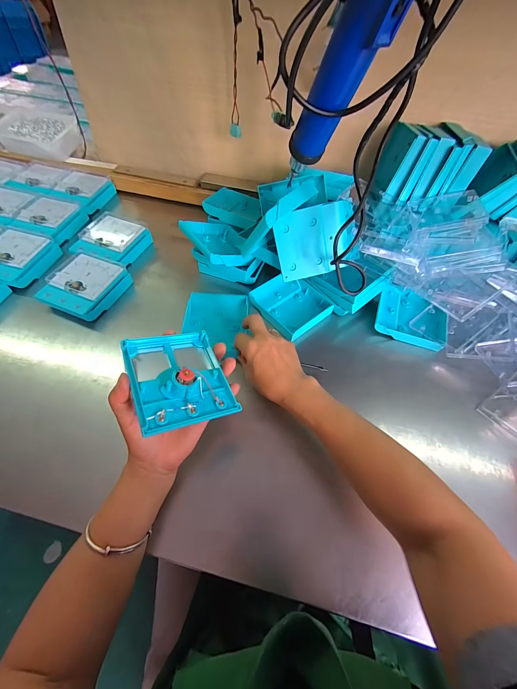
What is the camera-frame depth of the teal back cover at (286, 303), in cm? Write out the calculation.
Edges: (270, 279), (312, 328)
Physical size across the view ≈ 11.5 cm
Apparent size = sqrt((312 - 270)^2 + (328 - 279)^2) = 65 px
Focal length ≈ 290 px
Distance from the camera = focal length * physical size / apparent size = 290 * 11.5 / 65 = 51.3 cm
